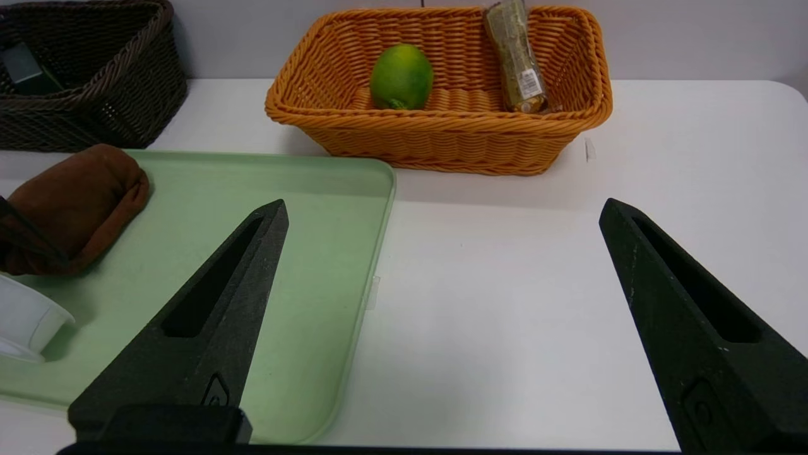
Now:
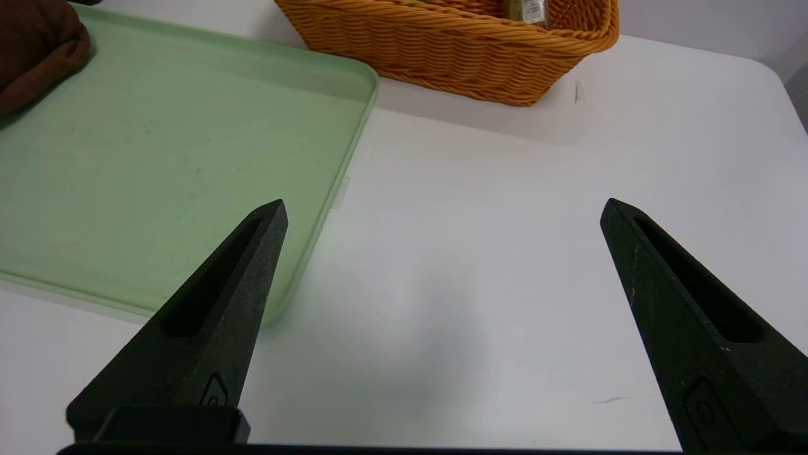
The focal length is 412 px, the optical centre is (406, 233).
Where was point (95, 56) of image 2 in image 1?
[154, 193]
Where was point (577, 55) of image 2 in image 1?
[574, 133]
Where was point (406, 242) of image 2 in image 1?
[438, 335]
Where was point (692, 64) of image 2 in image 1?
[703, 97]
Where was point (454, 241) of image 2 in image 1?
[484, 327]
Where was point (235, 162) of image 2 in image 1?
[277, 276]
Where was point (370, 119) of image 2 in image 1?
[392, 213]
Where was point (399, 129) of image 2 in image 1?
[420, 218]
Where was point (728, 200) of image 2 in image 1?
[763, 240]
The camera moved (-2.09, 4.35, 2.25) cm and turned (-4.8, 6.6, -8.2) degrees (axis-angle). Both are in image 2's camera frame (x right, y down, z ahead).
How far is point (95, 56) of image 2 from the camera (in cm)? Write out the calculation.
In image 1: (154, 193)
Lens distortion: small
With the camera's turn undone = (154, 193) rotated by (4.8, -6.6, 8.2) degrees = (91, 110)
Shift in y = 110 − 56 = 54 px
Pixels from centre = 110 − 233 = -123 px
Depth = (focal length × move down − pixels from centre × move ahead) ÷ shift = (412 × 4.35 − (-123) × 2.25) ÷ 54 = (1792.2 − (-276.75)) ÷ 54 = 2068.95 ÷ 54 = 38.3 cm
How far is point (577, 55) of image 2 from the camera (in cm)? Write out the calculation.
In image 1: (574, 133)
Lens distortion: small
With the camera's turn undone = (574, 133) rotated by (4.8, -6.6, 8.2) degrees = (538, 122)
Shift in y = 122 − 55 = 67 px
Pixels from centre = 122 − 233 = -111 px
Depth = (focal length × move down − pixels from centre × move ahead) ÷ shift = (412 × 4.35 − (-111) × 2.25) ÷ 67 = (1792.2 − (-249.75)) ÷ 67 = 2041.95 ÷ 67 = 30.5 cm
